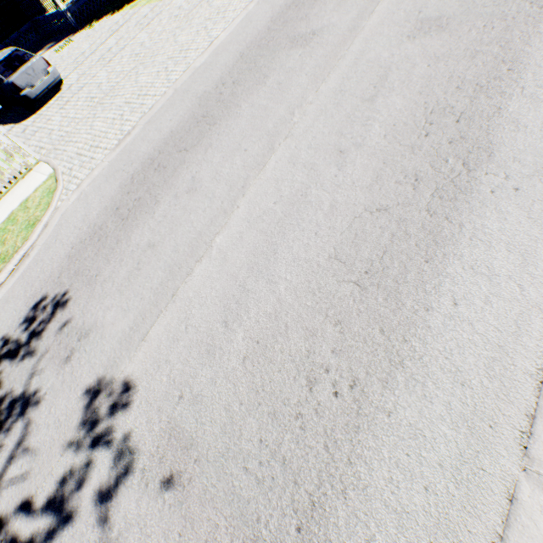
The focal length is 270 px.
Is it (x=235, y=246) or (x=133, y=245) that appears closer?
(x=235, y=246)

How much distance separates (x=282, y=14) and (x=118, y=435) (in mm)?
10186

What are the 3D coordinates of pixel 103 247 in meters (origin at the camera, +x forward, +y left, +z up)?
(5.17, 3.19, 0.46)

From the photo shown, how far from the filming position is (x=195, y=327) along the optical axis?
3.65 metres

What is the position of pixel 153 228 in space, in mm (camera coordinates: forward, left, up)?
(4930, 2149, 778)

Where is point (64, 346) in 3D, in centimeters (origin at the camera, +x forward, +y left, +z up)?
(430, 327, -119)

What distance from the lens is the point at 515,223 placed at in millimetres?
2930

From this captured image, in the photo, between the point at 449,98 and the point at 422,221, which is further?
the point at 449,98

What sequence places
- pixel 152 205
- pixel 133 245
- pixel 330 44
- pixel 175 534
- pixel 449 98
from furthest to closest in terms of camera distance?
1. pixel 330 44
2. pixel 152 205
3. pixel 133 245
4. pixel 449 98
5. pixel 175 534

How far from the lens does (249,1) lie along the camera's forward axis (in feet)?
28.9

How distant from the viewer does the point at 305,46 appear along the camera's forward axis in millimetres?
6250

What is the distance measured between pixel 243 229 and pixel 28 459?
4191mm

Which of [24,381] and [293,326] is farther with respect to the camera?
[24,381]

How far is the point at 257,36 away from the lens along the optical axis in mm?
7367

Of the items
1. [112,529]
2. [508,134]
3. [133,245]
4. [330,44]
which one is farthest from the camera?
[330,44]

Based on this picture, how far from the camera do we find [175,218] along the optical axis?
4855 mm

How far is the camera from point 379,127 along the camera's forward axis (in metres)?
4.25

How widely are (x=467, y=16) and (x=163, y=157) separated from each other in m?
6.31

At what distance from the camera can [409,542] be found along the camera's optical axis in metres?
2.09

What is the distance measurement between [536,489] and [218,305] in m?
3.37

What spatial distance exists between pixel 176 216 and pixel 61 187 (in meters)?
4.29

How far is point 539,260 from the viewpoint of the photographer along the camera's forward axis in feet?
8.84

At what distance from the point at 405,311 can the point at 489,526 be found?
1705mm
